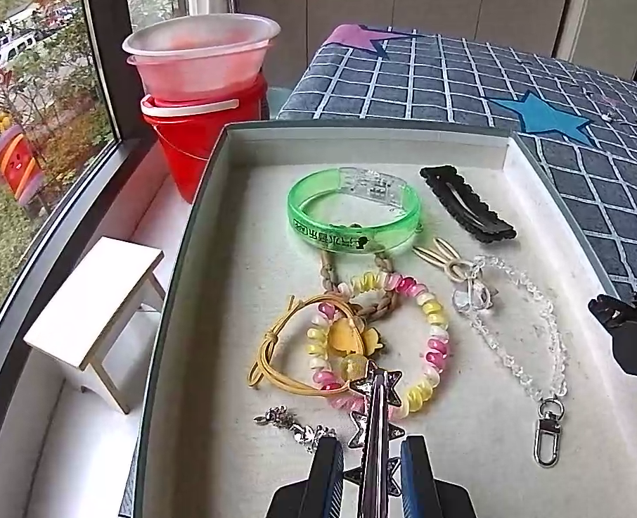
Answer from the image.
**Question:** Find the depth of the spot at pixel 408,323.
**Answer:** 8.0 in

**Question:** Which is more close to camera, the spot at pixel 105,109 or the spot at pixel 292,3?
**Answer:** the spot at pixel 105,109

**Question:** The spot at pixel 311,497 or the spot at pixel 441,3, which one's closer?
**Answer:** the spot at pixel 311,497

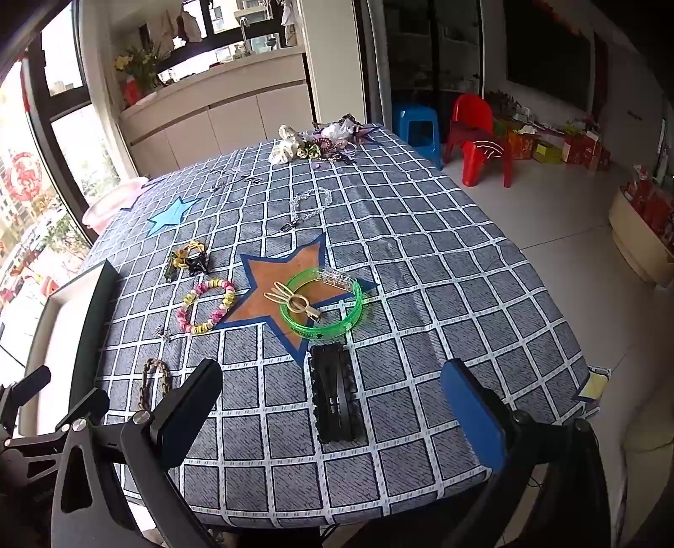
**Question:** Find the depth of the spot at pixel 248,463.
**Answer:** 6.1 in

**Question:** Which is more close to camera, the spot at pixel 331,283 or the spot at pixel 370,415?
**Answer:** the spot at pixel 370,415

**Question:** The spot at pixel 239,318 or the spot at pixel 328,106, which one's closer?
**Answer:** the spot at pixel 239,318

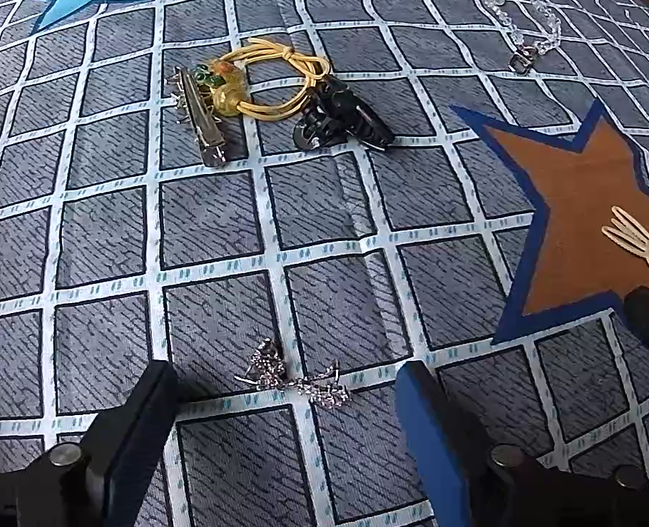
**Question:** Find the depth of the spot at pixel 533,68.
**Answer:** 8.2 in

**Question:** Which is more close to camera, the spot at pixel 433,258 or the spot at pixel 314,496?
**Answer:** the spot at pixel 314,496

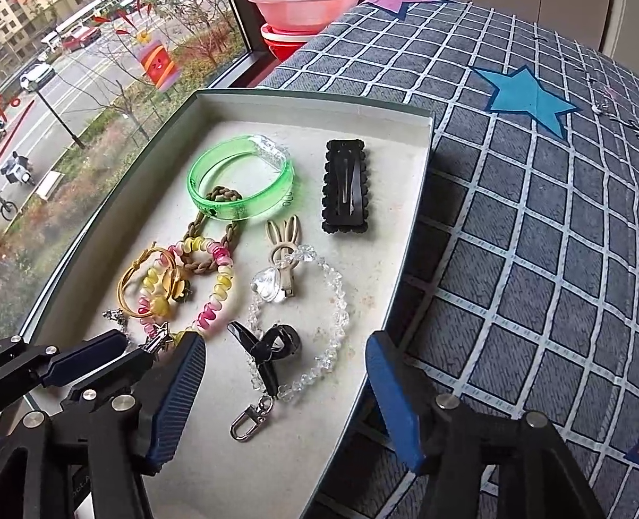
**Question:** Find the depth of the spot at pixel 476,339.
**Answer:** 6.4 in

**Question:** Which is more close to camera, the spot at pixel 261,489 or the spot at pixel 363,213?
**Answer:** the spot at pixel 261,489

